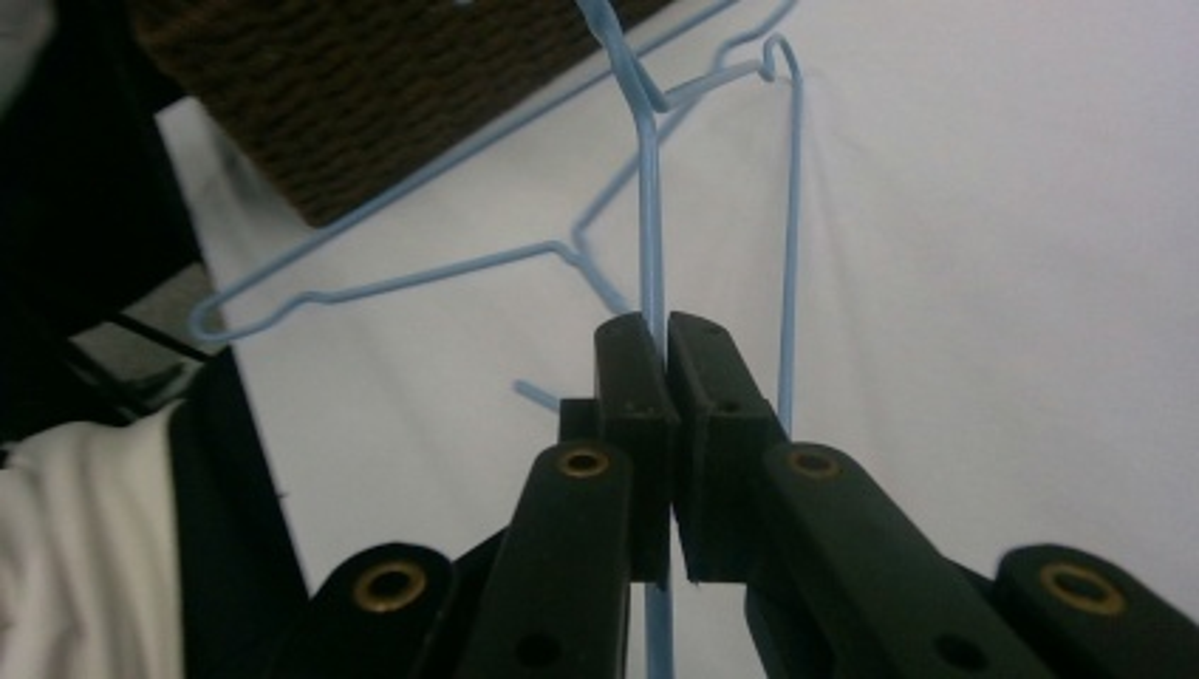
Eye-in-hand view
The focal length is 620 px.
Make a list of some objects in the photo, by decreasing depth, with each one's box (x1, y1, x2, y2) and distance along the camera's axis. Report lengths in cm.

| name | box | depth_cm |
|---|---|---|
| brown wicker basket | [127, 0, 597, 226] | 30.9 |
| white cloth | [0, 413, 181, 679] | 29.9 |

